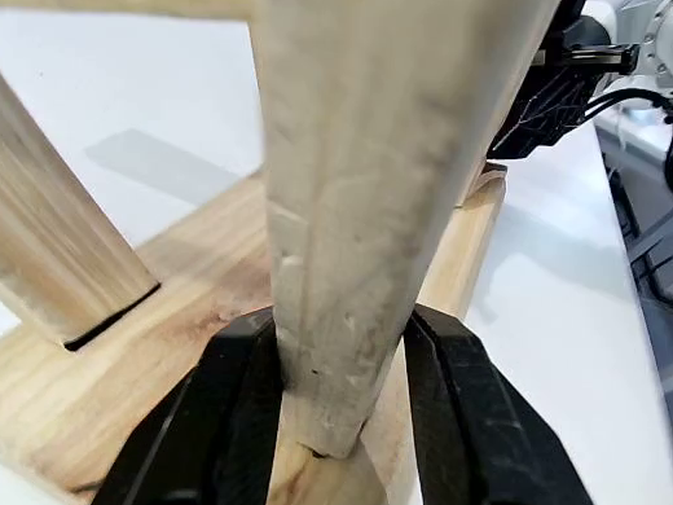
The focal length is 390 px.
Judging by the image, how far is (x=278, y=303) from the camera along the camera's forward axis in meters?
0.07

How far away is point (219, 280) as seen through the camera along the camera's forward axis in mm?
178

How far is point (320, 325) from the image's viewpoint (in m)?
0.07

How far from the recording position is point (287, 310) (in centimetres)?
7.3

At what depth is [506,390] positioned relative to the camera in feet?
0.20

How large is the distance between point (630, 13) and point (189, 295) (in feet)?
1.00

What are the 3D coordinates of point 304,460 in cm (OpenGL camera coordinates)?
(-1.0, -6.3, -11.5)

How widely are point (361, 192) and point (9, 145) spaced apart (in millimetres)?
107

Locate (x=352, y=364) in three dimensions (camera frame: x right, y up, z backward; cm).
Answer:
(0.3, -2.3, -7.8)

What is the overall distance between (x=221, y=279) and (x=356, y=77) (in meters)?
0.15

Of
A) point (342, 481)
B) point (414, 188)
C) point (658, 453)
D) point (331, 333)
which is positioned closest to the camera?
point (414, 188)

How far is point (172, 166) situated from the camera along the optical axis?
26.2cm

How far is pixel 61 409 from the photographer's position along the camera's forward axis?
12.0cm

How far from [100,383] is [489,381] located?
0.397ft

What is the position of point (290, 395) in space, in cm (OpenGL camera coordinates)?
(-1.1, -3.5, -9.4)

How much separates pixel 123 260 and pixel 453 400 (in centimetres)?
13.1

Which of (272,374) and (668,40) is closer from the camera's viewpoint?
(272,374)

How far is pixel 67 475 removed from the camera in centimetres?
11.1

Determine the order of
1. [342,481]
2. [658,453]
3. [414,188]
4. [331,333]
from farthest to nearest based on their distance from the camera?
[658,453] → [342,481] → [331,333] → [414,188]

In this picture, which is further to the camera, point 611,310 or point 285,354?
point 611,310

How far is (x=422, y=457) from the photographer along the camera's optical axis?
0.241 feet

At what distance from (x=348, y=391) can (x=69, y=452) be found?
9.0 centimetres

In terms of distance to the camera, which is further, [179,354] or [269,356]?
[179,354]
